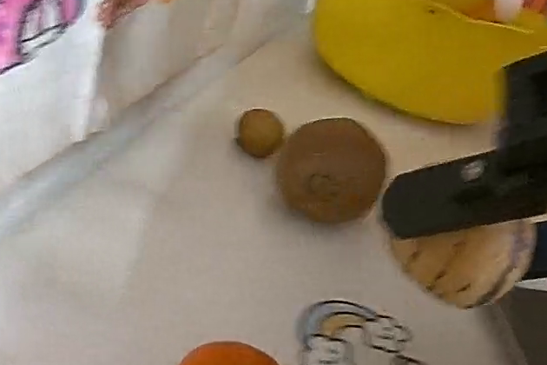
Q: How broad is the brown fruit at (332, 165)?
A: 54 mm
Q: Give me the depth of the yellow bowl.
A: 411 mm
